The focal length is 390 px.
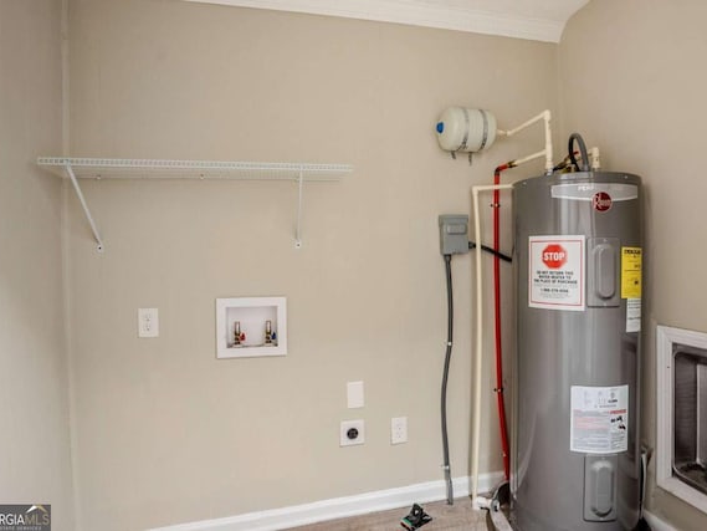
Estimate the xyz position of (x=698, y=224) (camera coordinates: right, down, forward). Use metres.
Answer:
(1.27, -0.15, 1.38)

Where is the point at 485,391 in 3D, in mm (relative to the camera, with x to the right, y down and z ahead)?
(681, 647, 1981)

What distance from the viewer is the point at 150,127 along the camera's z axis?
5.56ft

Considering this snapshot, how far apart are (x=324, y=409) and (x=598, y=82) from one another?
2011 millimetres

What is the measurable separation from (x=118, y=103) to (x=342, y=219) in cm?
105

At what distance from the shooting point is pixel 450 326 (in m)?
1.90

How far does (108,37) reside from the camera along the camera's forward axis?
1.66 meters

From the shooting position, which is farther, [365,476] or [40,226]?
[365,476]

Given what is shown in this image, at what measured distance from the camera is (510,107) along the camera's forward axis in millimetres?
2009

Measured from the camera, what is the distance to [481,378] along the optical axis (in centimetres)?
196

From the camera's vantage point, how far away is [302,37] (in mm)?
1799

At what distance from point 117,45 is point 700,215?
2382 millimetres

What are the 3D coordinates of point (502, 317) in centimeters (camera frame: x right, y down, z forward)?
(78, 27, 200)

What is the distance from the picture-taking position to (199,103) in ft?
5.66

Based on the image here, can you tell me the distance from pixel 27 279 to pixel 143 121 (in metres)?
0.76

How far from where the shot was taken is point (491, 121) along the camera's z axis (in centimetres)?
186

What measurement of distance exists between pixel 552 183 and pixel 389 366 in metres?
1.09

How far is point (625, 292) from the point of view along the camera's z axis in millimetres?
1436

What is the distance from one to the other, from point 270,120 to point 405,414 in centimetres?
153
